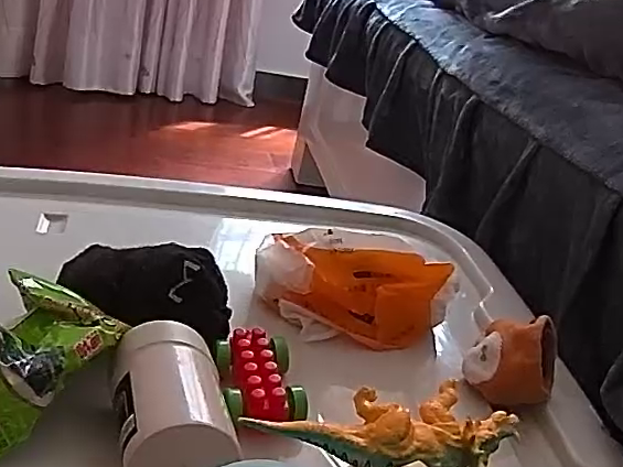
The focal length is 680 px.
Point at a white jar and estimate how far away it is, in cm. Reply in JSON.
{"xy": [172, 411], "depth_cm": 25.5}
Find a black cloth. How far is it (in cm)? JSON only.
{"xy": [151, 282], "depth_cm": 34.5}
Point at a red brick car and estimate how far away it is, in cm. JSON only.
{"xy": [262, 372], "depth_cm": 32.7}
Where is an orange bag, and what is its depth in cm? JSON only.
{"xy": [362, 285], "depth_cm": 38.9}
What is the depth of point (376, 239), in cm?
38.5
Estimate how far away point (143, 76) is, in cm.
193.5
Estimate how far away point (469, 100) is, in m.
0.563
